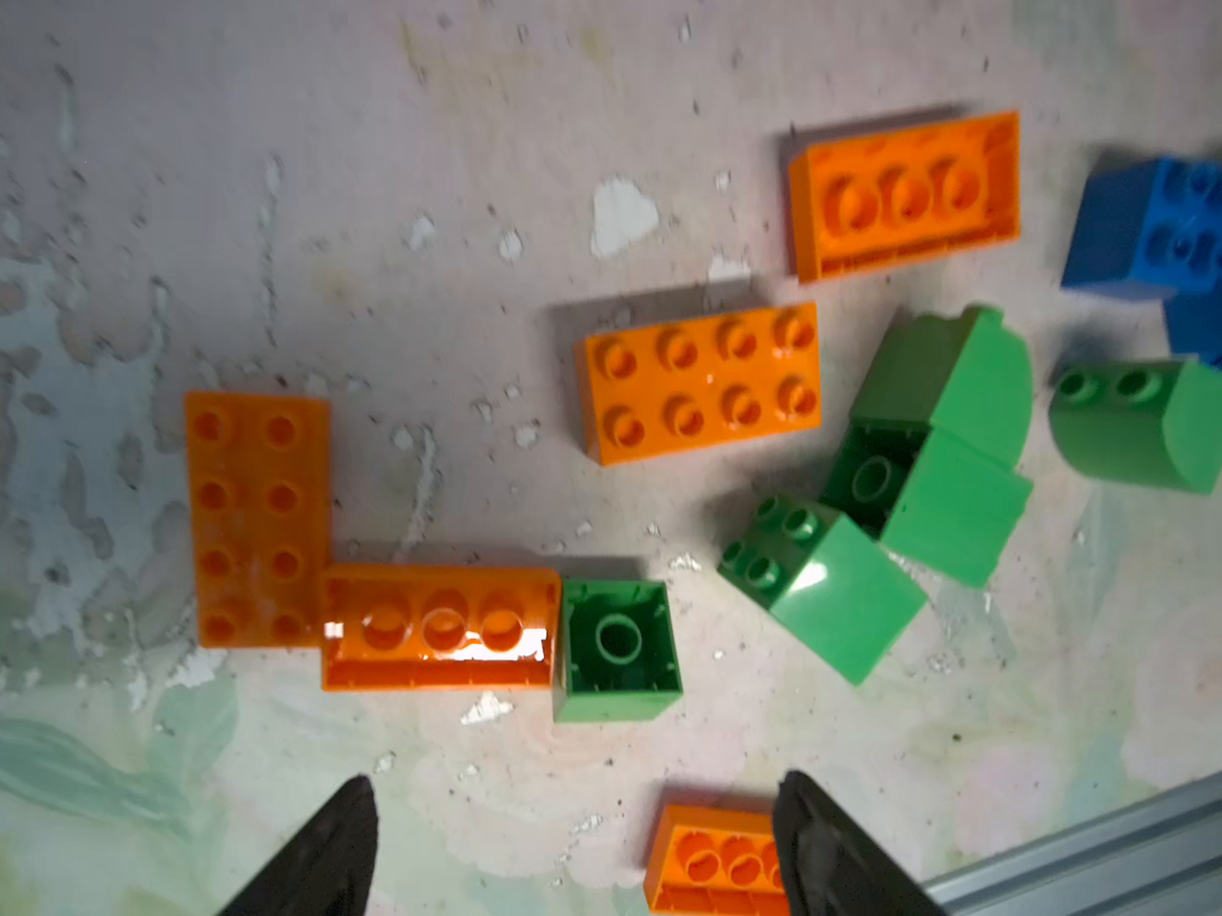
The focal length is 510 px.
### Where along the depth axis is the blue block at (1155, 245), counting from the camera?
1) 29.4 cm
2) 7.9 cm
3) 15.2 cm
3) 15.2 cm

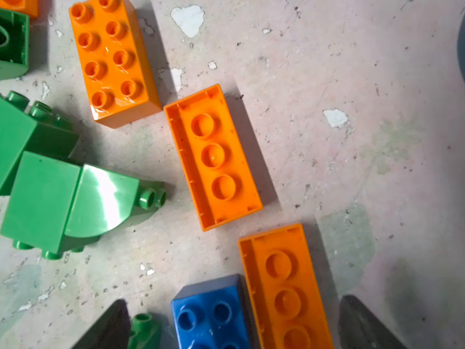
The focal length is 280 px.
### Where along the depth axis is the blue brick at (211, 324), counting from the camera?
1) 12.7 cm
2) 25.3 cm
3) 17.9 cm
1) 12.7 cm

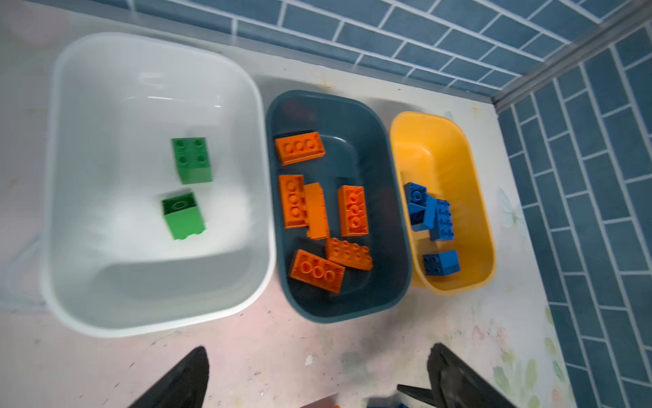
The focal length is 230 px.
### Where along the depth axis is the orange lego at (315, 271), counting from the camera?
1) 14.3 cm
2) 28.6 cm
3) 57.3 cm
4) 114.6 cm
2) 28.6 cm

